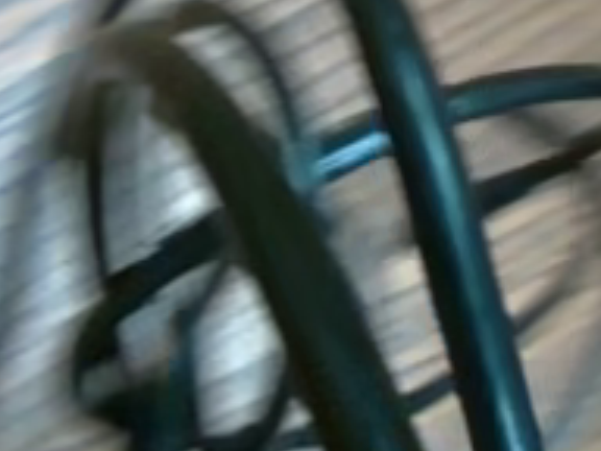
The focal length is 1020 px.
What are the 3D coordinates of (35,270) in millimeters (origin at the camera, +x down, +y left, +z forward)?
(13, 67, 298)

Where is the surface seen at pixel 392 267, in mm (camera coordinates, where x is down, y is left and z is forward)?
(13, -29, 318)

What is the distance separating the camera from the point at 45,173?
0.30 meters

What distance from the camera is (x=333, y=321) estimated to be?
0.242 ft

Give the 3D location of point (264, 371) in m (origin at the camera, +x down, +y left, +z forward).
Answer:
(0.042, 0.009, 0.301)

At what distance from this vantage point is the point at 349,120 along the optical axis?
32.6 centimetres

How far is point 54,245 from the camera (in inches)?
11.83

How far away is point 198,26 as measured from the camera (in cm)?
32.4

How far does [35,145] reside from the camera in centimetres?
30.6

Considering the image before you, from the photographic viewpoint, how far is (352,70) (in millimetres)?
330

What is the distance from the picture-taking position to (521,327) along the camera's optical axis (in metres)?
0.32

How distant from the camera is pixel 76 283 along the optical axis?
0.981ft
